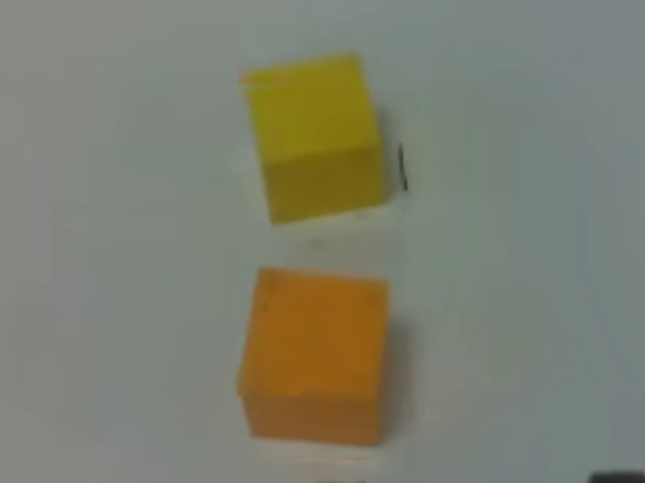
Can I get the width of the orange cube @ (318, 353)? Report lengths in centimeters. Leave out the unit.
4.1

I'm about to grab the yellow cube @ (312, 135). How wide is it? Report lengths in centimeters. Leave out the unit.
4.0

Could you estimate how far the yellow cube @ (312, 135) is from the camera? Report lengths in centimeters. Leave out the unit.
39.2

